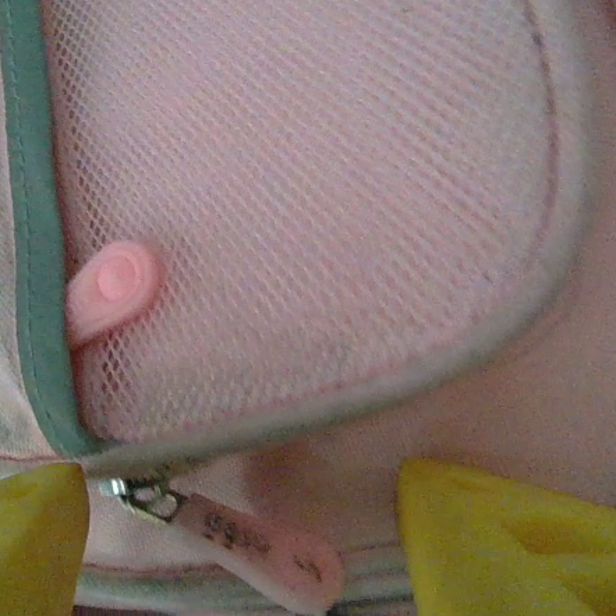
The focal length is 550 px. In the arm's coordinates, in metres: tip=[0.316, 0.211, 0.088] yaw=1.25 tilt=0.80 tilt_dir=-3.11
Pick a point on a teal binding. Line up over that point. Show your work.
Teal binding: at (25, 156)
Spot straight below the gripper: (254, 485)
Offset right in the picture ~ -0.041 m
Offset up in the picture ~ 0.065 m
Picture right, in the arm's axes = (cos(yaw), sin(yaw)) = (cos(1.25), sin(1.25)) = (0.315, 0.949)
Picture up, in the arm's axes = (-sin(yaw), cos(yaw)) = (-0.949, 0.315)
Move = offset right * picture right + offset up * picture up = -0.041 * (0.315, 0.949) + 0.065 * (-0.949, 0.315) = (-0.075, -0.018) m
Goal = tip + move = (0.316, 0.211) + (-0.075, -0.018) = (0.241, 0.193) m
Distance to move = sqrt((-0.075)**2 + (-0.018)**2) = 0.077 m
Lined up to begin with (within 0.02 m)? 0.077 >= 0.02, so no
